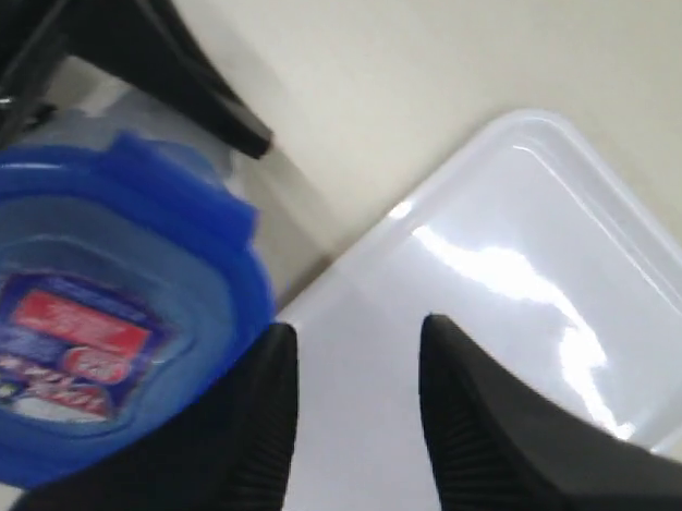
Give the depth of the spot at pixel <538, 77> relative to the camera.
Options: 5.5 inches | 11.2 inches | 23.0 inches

11.2 inches

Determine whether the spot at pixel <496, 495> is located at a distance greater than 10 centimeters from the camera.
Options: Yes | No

No

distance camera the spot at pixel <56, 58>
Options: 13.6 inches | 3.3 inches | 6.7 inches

6.7 inches

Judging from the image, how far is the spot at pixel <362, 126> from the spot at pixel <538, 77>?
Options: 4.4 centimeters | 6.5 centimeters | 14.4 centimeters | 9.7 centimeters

9.7 centimeters

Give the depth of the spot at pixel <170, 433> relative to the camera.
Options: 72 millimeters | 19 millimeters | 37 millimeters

72 millimeters

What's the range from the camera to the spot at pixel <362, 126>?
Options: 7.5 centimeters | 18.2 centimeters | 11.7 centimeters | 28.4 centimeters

28.4 centimeters

